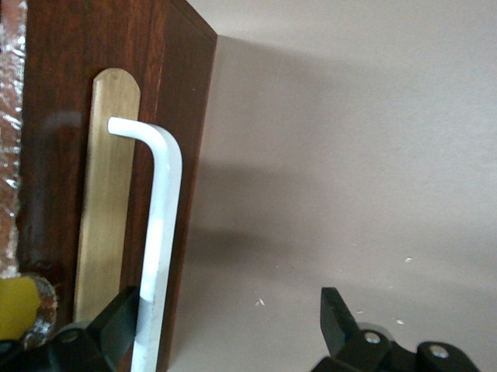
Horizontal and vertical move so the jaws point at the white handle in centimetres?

left by 2.7, up by 8.3

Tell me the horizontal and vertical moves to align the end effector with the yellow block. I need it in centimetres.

left by 7.7, up by 2.4

